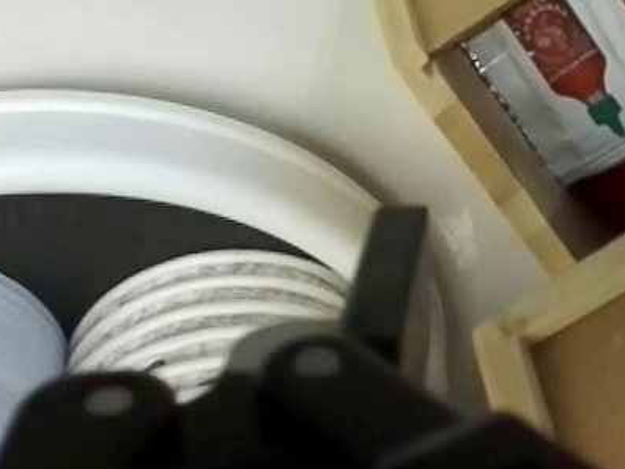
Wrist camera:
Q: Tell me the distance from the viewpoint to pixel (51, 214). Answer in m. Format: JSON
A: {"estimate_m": 0.306}
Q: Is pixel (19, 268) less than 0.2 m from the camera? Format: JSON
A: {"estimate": false}
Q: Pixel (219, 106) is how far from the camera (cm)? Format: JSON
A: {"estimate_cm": 31.5}
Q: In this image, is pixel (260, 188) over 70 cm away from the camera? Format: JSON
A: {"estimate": false}
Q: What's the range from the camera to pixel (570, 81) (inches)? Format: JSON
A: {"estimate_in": 11.0}
